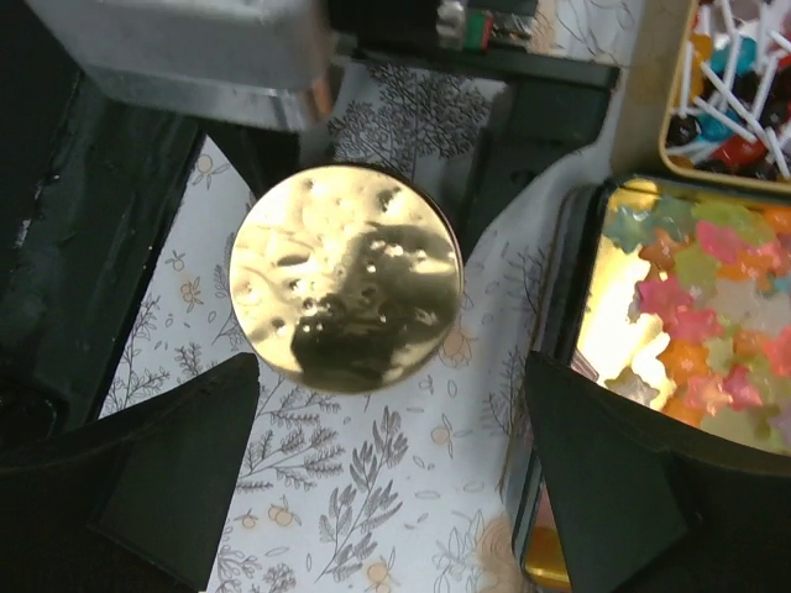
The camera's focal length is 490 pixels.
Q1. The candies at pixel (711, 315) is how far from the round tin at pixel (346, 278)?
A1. 0.164m

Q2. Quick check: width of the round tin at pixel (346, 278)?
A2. 0.080m

